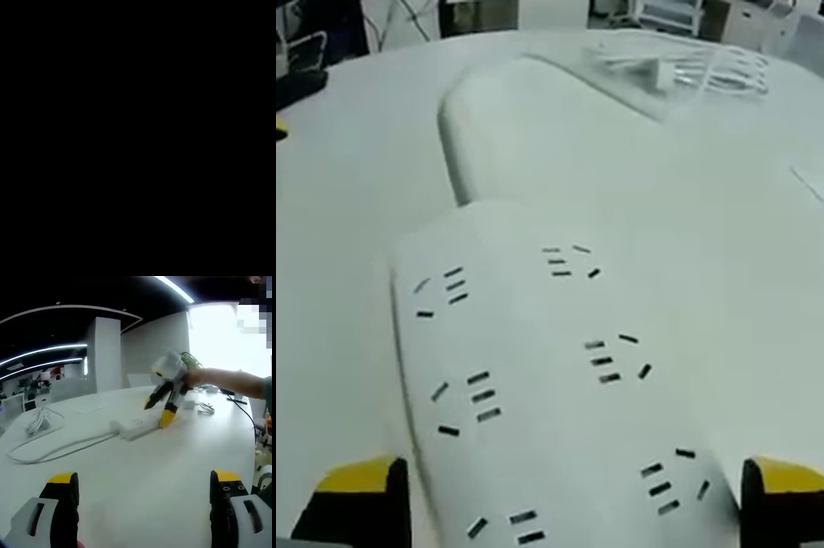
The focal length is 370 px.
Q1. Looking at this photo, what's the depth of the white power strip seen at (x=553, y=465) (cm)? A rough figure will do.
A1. roughly 9 cm

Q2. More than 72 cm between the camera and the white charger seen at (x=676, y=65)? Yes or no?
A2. no

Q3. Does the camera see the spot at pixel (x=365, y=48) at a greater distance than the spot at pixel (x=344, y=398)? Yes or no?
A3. yes

